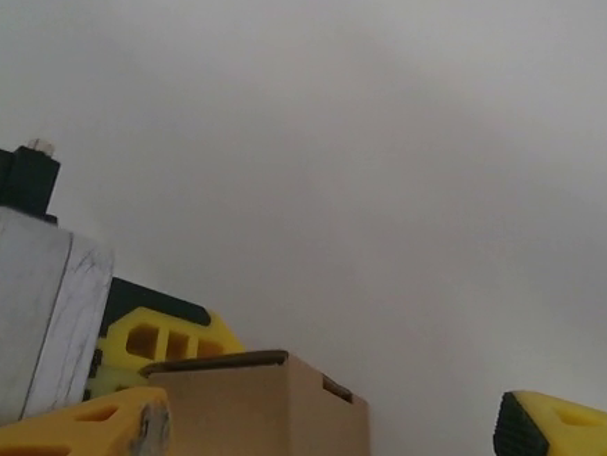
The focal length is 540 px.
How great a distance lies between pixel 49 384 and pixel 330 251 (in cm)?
17.3

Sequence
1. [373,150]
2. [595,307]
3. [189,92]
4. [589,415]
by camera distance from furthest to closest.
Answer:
[189,92] > [373,150] > [595,307] > [589,415]

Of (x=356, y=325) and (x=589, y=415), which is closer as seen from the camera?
(x=589, y=415)

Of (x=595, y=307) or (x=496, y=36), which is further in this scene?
(x=496, y=36)

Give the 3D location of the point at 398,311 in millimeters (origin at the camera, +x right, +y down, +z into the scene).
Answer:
(42, 37, 239)

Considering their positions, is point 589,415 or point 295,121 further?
point 295,121

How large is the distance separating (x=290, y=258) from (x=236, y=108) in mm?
102

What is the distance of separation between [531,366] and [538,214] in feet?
0.221

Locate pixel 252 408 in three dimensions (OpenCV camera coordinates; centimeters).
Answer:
(-1.3, 4.8, 14.7)

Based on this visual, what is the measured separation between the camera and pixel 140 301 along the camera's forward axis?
0.171 metres

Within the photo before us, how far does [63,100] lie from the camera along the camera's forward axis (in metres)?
0.362

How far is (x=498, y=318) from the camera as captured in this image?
0.224m

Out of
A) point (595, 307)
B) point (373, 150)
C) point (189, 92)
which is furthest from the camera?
point (189, 92)

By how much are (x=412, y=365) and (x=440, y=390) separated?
0.59 inches

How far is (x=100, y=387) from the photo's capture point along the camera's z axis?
15.0 cm

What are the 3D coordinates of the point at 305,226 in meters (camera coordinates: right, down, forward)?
(0.001, -0.001, 0.270)

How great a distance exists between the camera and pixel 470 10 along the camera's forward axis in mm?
291

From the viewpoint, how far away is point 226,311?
0.265 m

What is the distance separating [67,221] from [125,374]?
0.189 meters

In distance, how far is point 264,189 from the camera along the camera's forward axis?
28.6 cm

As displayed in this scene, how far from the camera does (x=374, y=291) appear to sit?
246 mm

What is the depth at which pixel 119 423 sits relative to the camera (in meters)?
0.079

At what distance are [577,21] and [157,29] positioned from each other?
258mm
